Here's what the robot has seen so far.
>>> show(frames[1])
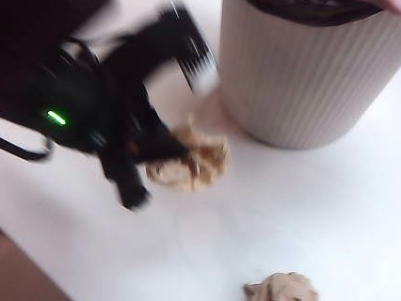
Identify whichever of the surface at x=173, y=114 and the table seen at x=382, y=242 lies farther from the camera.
surface at x=173, y=114
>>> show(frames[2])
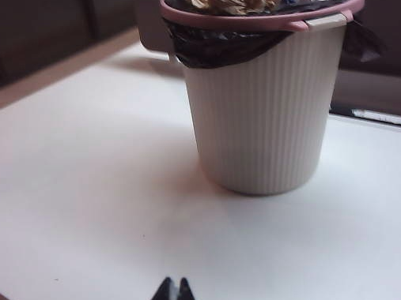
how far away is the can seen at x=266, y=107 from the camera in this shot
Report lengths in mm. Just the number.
419
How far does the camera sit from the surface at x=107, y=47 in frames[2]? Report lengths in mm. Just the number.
3654
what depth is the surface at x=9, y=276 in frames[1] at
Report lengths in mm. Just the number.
1162
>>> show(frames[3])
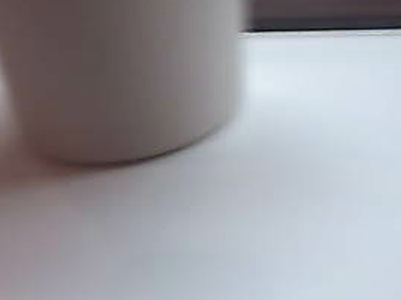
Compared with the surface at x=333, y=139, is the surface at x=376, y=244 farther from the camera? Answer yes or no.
No
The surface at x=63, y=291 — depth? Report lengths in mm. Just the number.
389
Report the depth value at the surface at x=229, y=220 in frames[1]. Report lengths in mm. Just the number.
470
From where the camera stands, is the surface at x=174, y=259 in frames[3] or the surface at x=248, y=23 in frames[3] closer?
surface at x=174, y=259 in frames[3]
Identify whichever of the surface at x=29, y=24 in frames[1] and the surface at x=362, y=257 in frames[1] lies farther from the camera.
surface at x=362, y=257 in frames[1]
